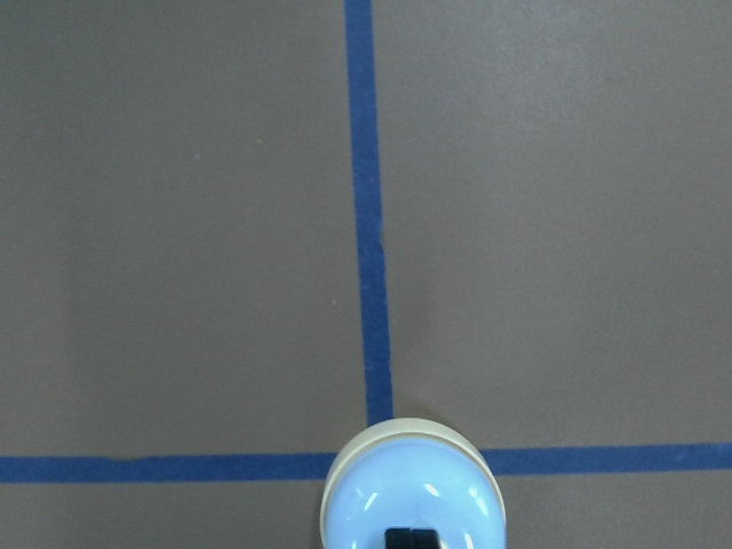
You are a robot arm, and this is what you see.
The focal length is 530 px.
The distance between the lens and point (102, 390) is 19.8cm.
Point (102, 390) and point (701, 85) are 25.1cm apart.
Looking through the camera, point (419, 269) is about 19.7cm away.
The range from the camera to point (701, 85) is 19.5cm.
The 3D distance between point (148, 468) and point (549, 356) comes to 15.6cm.
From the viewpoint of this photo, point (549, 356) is 19.6cm away.
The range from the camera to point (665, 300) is 19.6cm.
